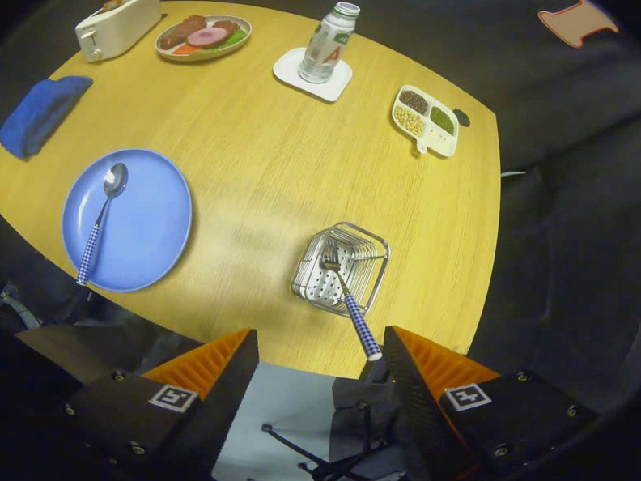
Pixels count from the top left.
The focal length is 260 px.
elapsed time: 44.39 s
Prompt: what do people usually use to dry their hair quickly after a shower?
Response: a hair dryer

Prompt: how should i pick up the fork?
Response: grip it by the checkered handle and lift it straight up out of the wire basket.

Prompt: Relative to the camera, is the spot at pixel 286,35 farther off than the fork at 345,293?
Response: yes

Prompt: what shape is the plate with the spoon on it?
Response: it's round.

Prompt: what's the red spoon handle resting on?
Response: it's blue and white, resting on a plate

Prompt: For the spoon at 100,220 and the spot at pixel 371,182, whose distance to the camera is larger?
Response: spot at pixel 371,182

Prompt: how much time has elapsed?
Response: 44.39 s

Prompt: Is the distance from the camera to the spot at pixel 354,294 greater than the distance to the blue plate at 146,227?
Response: yes

